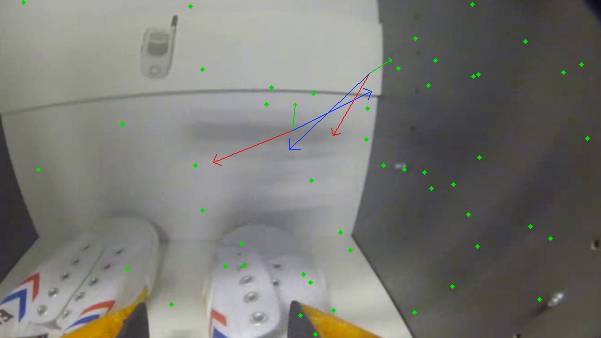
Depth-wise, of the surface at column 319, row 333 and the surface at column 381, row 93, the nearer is the surface at column 319, row 333.
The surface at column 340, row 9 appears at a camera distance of 8.4 inches.
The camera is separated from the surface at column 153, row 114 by 8.3 inches.
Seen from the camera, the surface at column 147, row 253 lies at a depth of 7.8 inches.
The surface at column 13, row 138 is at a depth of 6.9 inches.
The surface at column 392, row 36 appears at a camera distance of 8.2 inches.
